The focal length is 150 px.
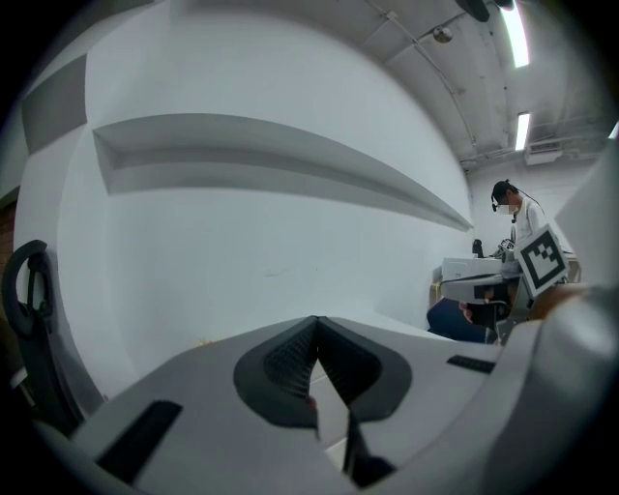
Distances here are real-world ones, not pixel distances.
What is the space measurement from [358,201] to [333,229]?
0.694 ft

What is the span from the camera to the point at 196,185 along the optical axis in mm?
361

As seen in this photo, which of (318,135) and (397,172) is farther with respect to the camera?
(397,172)

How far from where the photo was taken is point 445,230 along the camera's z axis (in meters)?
1.39

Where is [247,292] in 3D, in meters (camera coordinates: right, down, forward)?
(-0.207, 0.148, 0.437)

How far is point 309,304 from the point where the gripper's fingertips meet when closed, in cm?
46.5

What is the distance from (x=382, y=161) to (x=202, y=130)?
64.8 centimetres

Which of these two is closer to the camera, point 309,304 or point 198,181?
point 198,181

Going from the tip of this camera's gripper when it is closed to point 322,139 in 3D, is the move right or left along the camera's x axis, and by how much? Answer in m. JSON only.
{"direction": "right", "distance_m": 0.028}

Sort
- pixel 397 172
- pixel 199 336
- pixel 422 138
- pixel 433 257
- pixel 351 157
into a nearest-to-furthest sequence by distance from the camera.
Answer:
pixel 199 336 → pixel 351 157 → pixel 397 172 → pixel 422 138 → pixel 433 257

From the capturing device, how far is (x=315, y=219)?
0.56 metres

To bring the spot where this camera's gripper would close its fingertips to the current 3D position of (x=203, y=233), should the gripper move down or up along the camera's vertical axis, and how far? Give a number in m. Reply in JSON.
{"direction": "up", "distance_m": 0.093}

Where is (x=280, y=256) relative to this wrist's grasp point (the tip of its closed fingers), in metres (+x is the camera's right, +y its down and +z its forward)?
(-0.115, -0.019, 0.380)

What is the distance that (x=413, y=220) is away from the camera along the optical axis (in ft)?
3.09

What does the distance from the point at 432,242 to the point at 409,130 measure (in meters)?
0.99

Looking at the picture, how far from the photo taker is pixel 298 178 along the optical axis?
521mm

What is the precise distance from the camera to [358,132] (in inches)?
18.28

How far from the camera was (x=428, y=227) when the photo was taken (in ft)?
3.60

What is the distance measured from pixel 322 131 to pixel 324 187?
22.3 cm

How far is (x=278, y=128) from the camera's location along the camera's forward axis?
0.34 metres

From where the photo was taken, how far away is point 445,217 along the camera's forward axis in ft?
4.66

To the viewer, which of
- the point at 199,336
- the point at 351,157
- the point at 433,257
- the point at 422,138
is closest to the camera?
the point at 199,336

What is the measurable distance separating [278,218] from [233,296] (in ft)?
0.97

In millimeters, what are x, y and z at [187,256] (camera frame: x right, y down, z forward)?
(-366, 30, 355)

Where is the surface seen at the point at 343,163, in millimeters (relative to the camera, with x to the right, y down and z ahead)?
(137, -348, 557)

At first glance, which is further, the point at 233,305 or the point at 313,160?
the point at 313,160

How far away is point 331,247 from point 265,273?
0.905 feet
